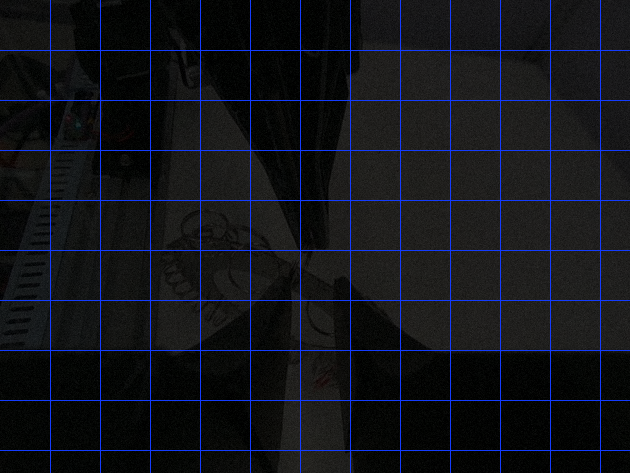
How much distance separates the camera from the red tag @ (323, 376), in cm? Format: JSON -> {"estimate_cm": 34.3}
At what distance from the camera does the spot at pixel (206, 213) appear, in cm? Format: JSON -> {"estimate_cm": 41.8}
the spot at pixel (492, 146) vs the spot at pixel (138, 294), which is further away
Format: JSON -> {"estimate": "spot at pixel (492, 146)"}
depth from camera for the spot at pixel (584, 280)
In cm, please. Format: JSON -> {"estimate_cm": 47.2}
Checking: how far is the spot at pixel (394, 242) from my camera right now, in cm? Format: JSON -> {"estimate_cm": 44.7}
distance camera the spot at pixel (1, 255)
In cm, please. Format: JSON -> {"estimate_cm": 35.8}
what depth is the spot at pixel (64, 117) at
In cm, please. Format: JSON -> {"estimate_cm": 46.0}
